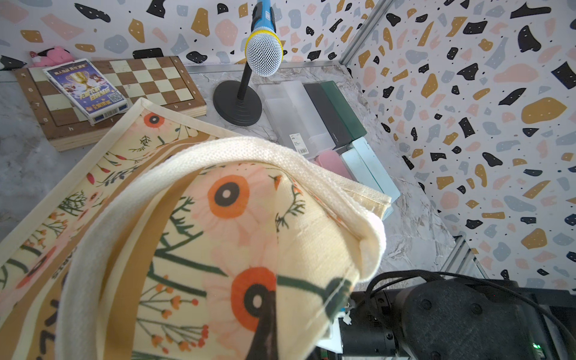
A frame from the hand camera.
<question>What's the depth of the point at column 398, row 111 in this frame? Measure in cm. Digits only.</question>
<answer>71.0</answer>
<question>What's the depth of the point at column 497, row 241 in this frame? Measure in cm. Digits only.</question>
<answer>63.3</answer>
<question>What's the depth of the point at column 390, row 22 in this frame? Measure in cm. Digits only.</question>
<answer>64.3</answer>
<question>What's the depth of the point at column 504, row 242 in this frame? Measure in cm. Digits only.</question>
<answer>62.1</answer>
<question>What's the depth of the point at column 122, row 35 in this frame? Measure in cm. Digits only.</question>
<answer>37.1</answer>
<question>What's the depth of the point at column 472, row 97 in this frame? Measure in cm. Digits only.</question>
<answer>56.9</answer>
